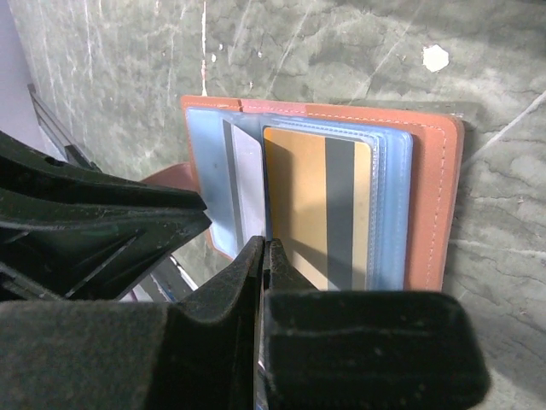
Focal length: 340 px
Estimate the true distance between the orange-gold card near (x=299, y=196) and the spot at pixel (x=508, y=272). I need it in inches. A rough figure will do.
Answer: 3
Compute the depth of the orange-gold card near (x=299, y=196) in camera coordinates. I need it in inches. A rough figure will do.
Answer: 5
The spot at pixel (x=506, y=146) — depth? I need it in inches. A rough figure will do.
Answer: 3
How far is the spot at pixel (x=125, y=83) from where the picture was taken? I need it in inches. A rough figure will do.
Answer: 10
